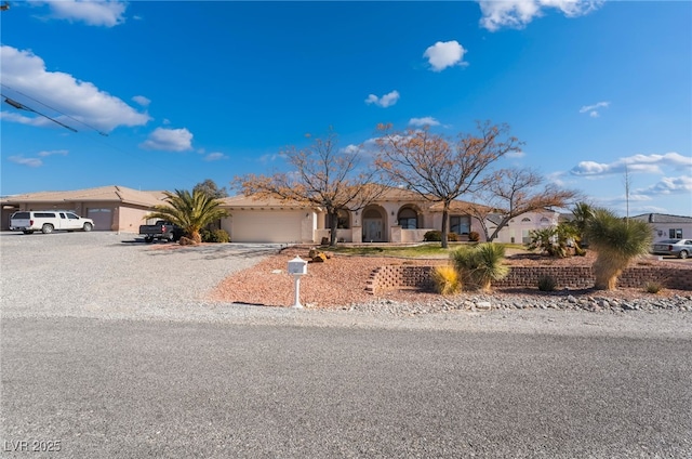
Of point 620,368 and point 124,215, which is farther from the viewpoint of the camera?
point 124,215

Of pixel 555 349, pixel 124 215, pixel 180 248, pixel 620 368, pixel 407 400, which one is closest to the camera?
pixel 407 400

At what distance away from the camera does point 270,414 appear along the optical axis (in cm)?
379

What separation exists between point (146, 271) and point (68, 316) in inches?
265

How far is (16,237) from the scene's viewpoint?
25469 millimetres

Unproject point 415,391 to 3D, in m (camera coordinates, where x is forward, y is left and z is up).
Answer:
(4.38, -0.77, -1.79)

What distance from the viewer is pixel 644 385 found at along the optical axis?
14.9 feet

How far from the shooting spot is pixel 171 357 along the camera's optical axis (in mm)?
5578

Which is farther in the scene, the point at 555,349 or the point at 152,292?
the point at 152,292

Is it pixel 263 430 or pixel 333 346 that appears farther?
pixel 333 346

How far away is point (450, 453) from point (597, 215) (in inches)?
508

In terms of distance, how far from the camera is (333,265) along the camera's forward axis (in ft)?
55.7

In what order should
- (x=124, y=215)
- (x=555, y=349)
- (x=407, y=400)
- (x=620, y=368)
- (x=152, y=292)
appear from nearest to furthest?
(x=407, y=400)
(x=620, y=368)
(x=555, y=349)
(x=152, y=292)
(x=124, y=215)

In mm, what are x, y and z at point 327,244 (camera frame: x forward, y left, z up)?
(25406, 1218, -939)

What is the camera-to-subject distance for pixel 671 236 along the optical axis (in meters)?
43.0

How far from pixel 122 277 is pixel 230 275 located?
3.67 m

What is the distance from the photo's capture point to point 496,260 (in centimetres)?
1369

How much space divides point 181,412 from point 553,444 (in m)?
3.34

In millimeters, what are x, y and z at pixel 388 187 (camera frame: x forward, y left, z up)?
(24625, -2664, 2596)

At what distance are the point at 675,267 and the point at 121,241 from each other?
2832 cm

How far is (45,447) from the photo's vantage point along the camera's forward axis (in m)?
3.22

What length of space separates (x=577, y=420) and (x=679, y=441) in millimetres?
739

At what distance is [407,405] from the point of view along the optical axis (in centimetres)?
400
